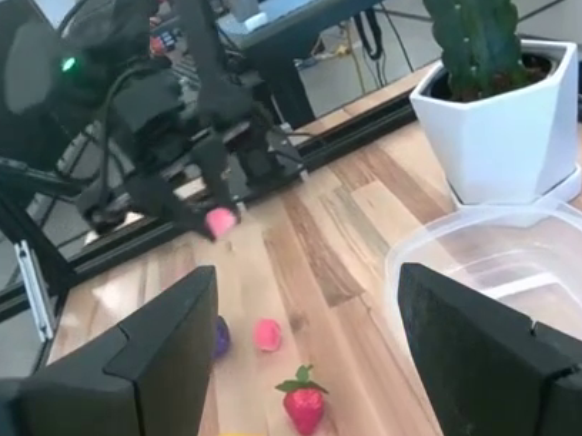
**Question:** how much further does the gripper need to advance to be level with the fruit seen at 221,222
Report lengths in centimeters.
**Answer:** 27.1 cm.

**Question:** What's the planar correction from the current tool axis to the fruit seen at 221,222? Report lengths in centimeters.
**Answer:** Left 4.9 cm; down 10.1 cm.

